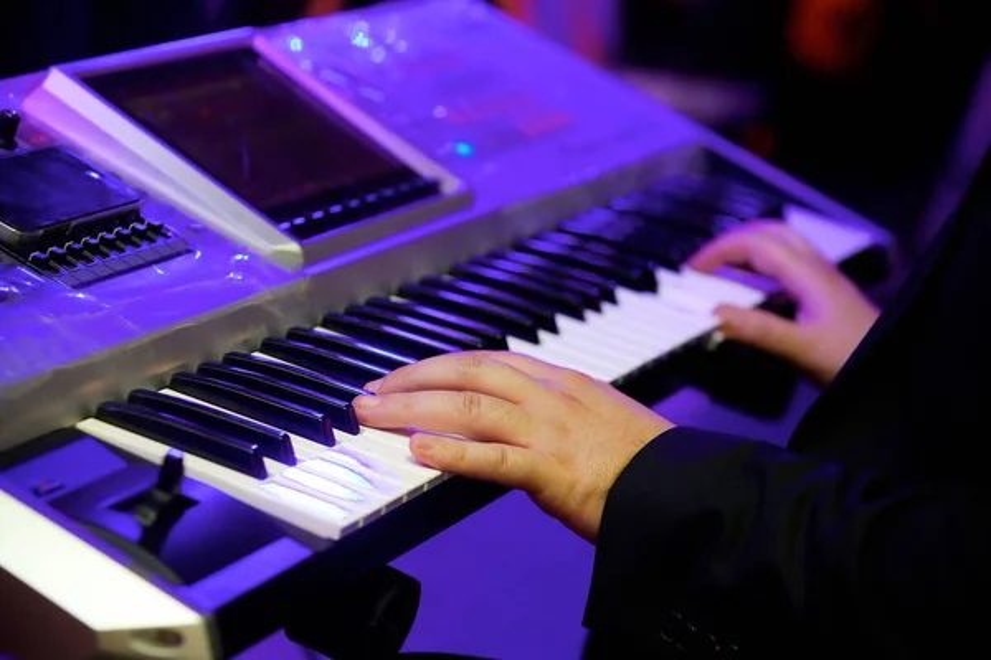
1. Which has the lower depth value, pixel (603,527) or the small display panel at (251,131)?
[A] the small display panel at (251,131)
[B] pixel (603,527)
[B] pixel (603,527)
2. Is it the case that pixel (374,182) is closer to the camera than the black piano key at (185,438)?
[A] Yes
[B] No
[B] No
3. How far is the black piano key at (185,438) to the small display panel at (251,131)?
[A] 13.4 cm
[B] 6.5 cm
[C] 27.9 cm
[C] 27.9 cm
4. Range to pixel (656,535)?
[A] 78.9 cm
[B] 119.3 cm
[A] 78.9 cm
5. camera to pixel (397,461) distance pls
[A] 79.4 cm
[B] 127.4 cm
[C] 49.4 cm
[A] 79.4 cm
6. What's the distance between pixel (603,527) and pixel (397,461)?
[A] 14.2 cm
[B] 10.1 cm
[B] 10.1 cm
